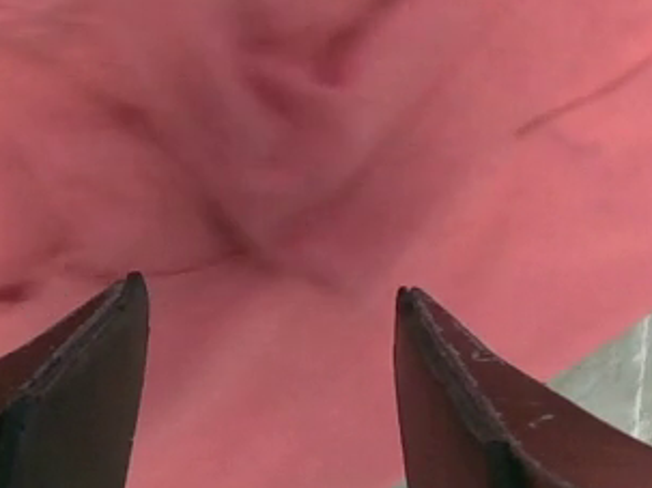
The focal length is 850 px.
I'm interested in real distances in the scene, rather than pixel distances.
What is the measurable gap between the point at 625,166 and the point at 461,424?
0.185 meters

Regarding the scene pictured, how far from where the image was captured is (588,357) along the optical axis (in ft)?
0.911

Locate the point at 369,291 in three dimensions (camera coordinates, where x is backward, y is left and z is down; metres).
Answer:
(-0.233, -0.012, 0.013)

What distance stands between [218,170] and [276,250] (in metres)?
0.027

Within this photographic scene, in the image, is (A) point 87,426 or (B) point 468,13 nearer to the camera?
(A) point 87,426

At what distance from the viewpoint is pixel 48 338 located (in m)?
0.113

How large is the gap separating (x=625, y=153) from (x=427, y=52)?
0.241ft

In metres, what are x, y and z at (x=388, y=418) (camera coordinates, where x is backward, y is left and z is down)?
(-0.244, -0.018, 0.050)

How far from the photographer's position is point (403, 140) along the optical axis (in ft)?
0.739

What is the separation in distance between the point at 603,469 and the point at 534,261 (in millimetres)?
180

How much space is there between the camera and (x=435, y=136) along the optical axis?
22.9 cm

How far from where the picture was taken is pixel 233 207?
0.208m

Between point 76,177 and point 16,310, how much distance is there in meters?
0.033

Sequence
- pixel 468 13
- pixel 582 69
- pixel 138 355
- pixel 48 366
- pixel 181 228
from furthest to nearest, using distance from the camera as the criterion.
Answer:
pixel 582 69 → pixel 468 13 → pixel 181 228 → pixel 138 355 → pixel 48 366

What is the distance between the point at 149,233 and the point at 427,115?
81 millimetres

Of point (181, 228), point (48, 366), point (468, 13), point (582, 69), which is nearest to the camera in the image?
point (48, 366)

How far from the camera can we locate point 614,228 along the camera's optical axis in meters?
0.256

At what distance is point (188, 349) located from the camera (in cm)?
21.5

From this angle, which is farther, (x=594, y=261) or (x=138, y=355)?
(x=594, y=261)

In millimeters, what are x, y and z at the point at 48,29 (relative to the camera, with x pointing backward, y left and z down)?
(-184, 62, -48)

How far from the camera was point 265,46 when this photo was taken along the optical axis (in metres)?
0.205

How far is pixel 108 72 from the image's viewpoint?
0.190 meters

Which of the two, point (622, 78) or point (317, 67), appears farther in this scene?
point (622, 78)
